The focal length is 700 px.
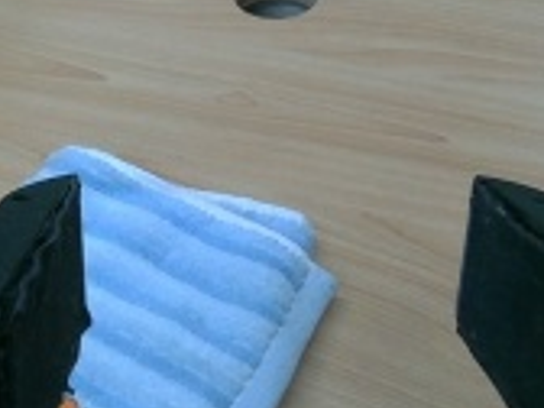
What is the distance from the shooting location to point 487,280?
0.09 metres

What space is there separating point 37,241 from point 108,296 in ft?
0.57

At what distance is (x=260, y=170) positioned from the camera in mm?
316

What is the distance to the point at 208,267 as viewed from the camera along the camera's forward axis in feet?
0.84

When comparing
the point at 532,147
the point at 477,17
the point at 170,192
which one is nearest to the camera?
the point at 170,192

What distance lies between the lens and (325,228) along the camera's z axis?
0.960ft

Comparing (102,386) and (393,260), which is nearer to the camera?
(102,386)

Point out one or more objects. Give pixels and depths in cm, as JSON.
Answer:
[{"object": "towel", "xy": [176, 328], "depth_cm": 23.8}]

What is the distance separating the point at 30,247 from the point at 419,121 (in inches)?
11.06

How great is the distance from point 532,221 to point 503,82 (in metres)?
0.29

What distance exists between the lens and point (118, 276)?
0.831 ft

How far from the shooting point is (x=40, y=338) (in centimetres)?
7.7

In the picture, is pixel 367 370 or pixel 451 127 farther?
pixel 451 127

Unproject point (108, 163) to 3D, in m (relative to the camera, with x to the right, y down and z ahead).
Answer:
(-0.066, -0.016, 0.280)

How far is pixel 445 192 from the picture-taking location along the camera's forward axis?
307mm

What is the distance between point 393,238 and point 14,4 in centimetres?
27.4

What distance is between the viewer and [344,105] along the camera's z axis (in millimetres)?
346

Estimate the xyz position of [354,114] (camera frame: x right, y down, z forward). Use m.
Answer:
(0.039, -0.043, 0.341)
